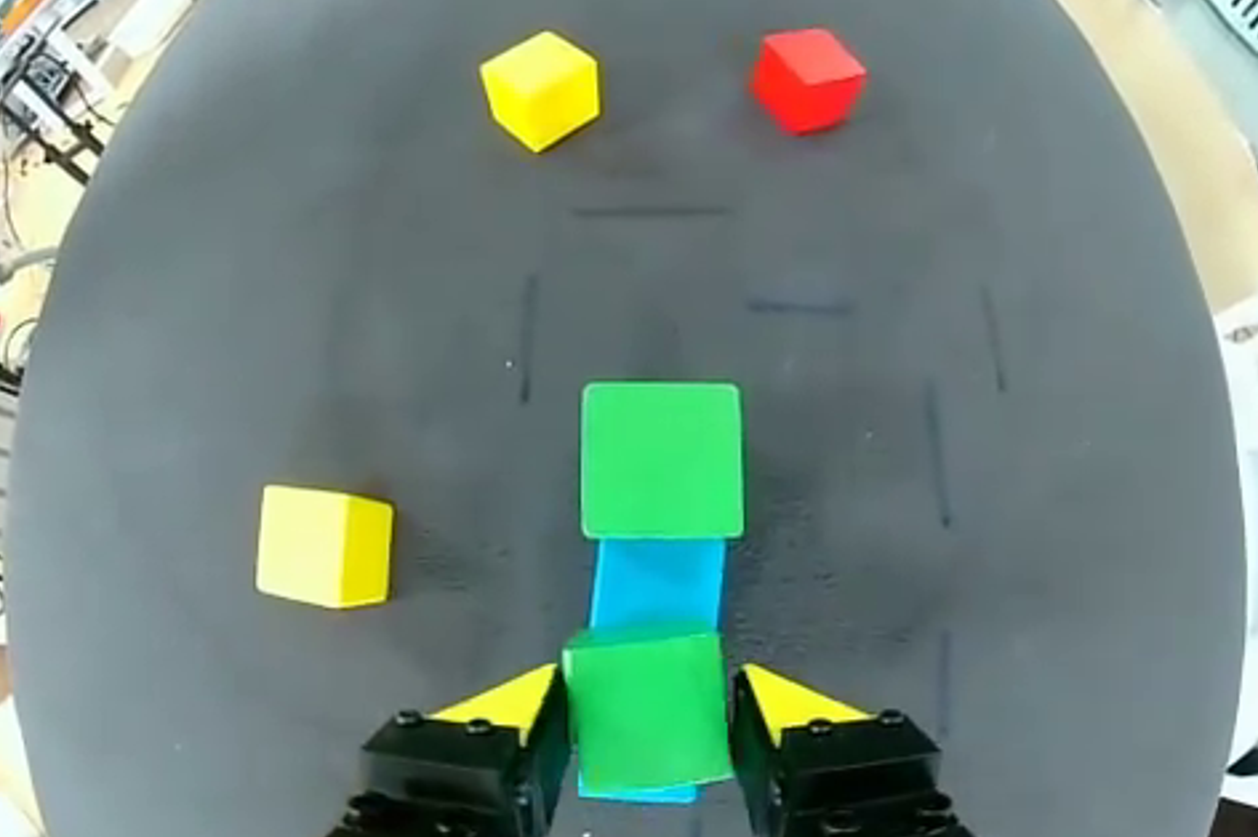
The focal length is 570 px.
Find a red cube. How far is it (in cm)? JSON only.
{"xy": [808, 81], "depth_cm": 15.9}
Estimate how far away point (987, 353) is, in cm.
17.5
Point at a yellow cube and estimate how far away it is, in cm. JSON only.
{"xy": [542, 81], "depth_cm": 15.3}
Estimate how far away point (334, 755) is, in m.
0.144
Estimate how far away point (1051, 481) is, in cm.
16.9
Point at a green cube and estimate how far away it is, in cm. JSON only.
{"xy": [662, 441], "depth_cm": 10.5}
